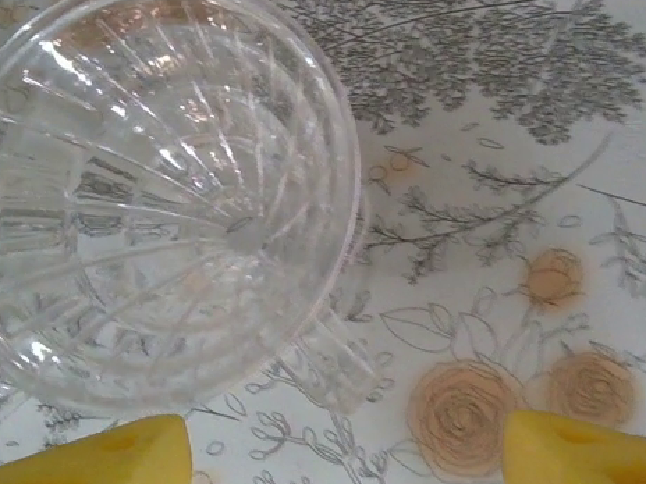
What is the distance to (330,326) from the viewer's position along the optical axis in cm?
19.6

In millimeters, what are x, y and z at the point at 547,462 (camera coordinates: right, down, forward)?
(32, 31, 76)

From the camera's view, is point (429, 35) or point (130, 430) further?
point (429, 35)

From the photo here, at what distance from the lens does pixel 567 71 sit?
7.60 inches

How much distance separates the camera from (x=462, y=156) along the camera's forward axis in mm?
196

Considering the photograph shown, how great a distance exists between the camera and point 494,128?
7.68 inches

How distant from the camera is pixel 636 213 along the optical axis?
182 mm

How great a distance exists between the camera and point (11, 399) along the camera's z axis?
0.708 ft

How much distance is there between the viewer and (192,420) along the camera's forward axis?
0.201m

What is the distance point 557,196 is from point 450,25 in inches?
3.02

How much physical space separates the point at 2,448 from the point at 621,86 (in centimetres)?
26.9

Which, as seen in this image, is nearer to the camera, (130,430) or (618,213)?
(130,430)

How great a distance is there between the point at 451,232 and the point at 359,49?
80mm

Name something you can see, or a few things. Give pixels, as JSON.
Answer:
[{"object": "clear dripper", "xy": [146, 191]}]

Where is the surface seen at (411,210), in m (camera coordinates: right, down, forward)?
(0.032, -0.011, 0.197)

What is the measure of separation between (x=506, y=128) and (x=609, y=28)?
53 millimetres

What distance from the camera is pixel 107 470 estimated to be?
0.237ft

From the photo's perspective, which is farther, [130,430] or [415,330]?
[415,330]
